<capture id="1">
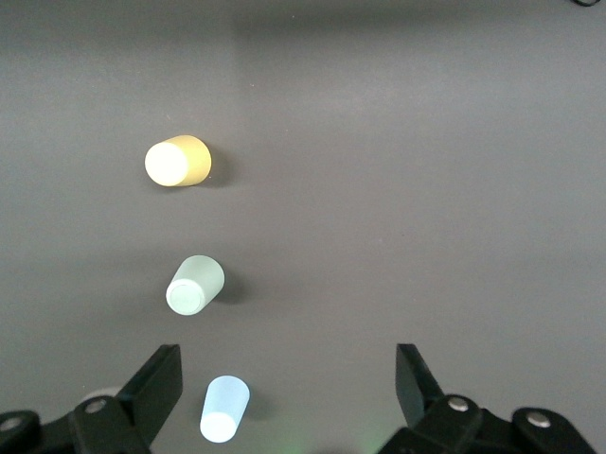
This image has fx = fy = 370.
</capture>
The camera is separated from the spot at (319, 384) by 0.655 m.
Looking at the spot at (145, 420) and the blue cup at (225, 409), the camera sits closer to the spot at (145, 420).
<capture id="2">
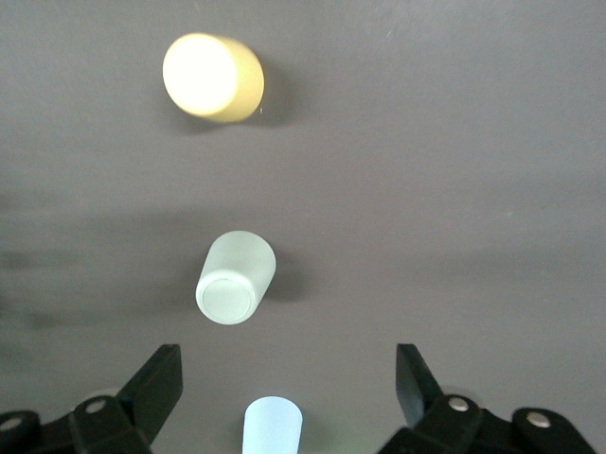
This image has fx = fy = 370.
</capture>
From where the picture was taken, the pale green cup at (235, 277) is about 0.315 m away.
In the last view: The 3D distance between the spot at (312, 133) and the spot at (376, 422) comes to 0.383 m.
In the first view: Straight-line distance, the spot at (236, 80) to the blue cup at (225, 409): 0.506 m.
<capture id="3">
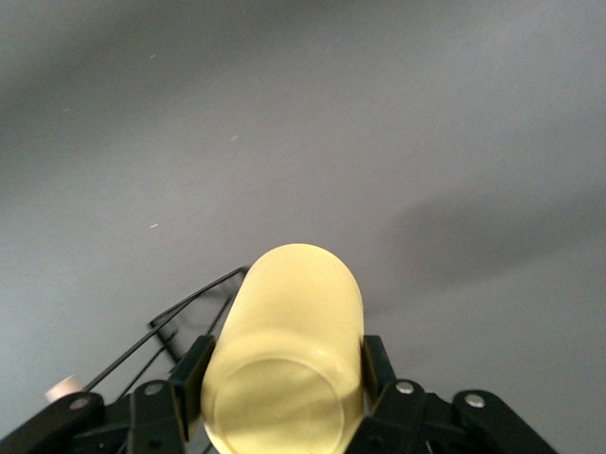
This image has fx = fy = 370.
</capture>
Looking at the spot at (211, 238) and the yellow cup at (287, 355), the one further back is the spot at (211, 238).
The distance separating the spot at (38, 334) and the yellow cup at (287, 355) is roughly 0.460 m.
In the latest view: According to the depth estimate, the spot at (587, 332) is 0.333 m from the camera.
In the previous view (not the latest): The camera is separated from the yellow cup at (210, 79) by 0.271 m.
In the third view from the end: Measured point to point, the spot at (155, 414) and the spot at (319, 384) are 0.573 m apart.
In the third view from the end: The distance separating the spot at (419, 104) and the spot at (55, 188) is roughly 0.571 m.
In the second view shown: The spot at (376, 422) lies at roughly 0.485 m from the camera.
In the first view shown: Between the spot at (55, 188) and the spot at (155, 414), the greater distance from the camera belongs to the spot at (55, 188).
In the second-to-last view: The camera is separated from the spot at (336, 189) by 0.384 m.
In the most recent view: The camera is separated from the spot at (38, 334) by 0.439 m.
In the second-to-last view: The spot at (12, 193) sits 0.381 m from the camera.
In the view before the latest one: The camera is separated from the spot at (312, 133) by 0.366 m.
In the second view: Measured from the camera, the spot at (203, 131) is 0.364 m away.
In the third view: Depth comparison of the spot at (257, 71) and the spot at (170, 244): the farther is the spot at (170, 244).
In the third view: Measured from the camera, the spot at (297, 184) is 0.350 m away.
